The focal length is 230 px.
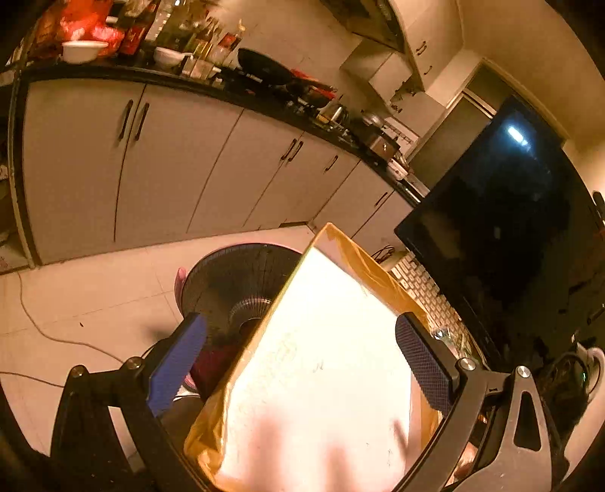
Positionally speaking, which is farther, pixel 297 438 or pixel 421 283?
pixel 421 283

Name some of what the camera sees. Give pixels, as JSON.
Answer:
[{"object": "floor fan", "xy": [235, 288]}]

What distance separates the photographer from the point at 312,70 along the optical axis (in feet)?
3.890

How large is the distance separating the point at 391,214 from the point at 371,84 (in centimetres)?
93.0

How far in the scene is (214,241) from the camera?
1178 millimetres

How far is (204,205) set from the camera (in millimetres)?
953

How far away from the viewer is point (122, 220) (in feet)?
2.268

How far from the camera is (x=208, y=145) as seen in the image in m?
0.738

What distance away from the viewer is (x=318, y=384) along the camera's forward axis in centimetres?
16.7

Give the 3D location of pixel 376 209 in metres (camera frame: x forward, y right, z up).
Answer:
(1.556, 0.532, 0.281)

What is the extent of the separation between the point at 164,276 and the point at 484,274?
1084 millimetres

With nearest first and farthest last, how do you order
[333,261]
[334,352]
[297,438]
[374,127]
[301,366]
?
[297,438] → [301,366] → [334,352] → [333,261] → [374,127]

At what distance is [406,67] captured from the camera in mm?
1210

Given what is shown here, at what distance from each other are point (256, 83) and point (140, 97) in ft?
2.022

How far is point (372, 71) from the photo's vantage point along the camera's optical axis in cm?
116.5

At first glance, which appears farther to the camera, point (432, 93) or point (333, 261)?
point (432, 93)

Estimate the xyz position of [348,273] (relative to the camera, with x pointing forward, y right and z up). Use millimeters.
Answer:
(317, 67, -32)

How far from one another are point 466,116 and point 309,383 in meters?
2.392
